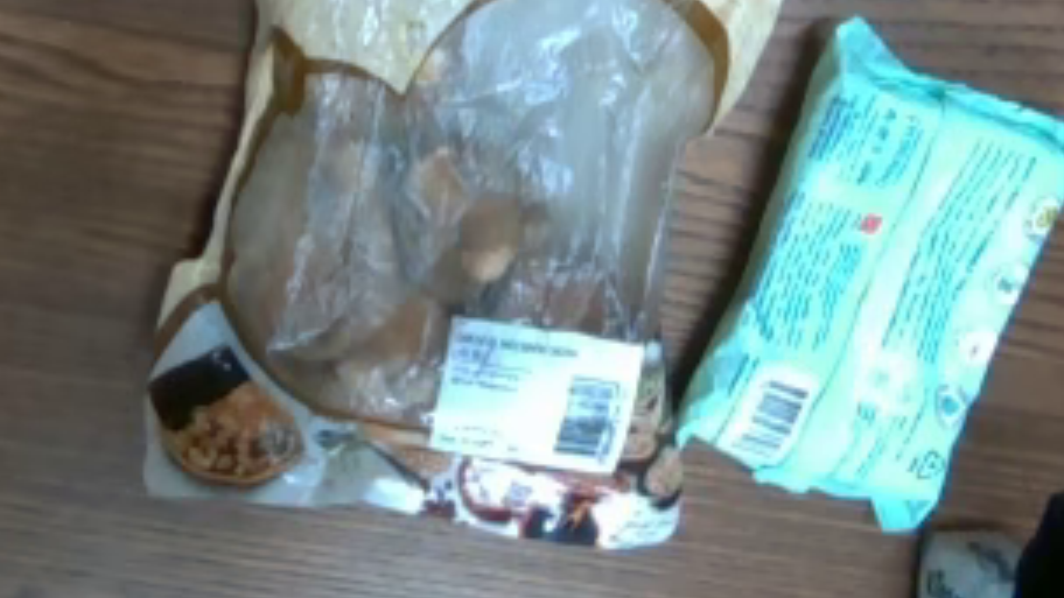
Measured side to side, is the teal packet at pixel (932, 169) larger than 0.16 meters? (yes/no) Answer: no
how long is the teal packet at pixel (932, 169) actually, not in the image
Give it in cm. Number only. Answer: 11.7
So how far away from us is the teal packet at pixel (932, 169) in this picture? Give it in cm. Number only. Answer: 29.2
